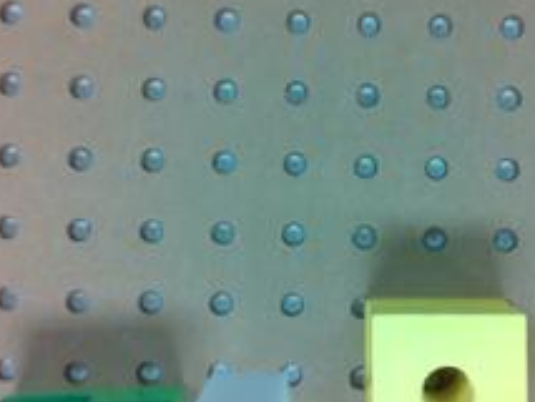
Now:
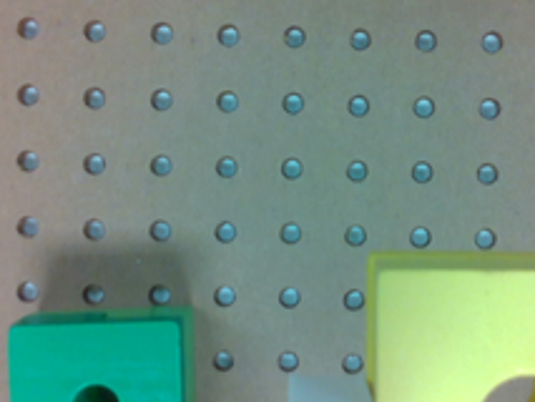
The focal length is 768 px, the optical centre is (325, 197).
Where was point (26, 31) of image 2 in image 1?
[6, 87]
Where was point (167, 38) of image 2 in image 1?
[158, 95]
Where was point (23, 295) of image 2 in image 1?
[0, 373]
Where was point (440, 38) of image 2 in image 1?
[454, 94]
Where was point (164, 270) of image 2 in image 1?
[154, 345]
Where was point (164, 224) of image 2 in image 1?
[154, 295]
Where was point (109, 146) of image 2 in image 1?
[95, 211]
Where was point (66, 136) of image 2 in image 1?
[49, 200]
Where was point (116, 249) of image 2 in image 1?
[102, 323]
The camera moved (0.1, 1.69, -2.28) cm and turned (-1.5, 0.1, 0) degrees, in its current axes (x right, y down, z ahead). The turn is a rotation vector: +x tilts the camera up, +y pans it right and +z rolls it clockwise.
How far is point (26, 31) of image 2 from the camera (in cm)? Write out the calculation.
In image 1: (6, 87)
Lens distortion: small
Without the rotation = (6, 87) rotated by (1.5, -0.1, 0) degrees = (3, 66)
Disparity in y = 66 - 31 = 35 px
Pixels from centre = 66 - 197 = -131 px
Depth = (focal length * move down - pixels from centre * move ahead) / disparity = (768 * 1.69 - (-131) * (-2.28)) / 35 = (1297.92 - 298.68) / 35 = 999.24 / 35 = 28.5 cm
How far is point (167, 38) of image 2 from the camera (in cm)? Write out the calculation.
In image 1: (158, 95)
Lens distortion: small
Without the rotation = (158, 95) rotated by (1.5, -0.1, 0) degrees = (156, 74)
Disparity in y = 74 - 38 = 36 px
Pixels from centre = 74 - 197 = -123 px
Depth = (focal length * move down - pixels from centre * move ahead) / disparity = (768 * 1.69 - (-123) * (-2.28)) / 36 = (1297.92 - 280.44) / 36 = 1017.48 / 36 = 28.3 cm
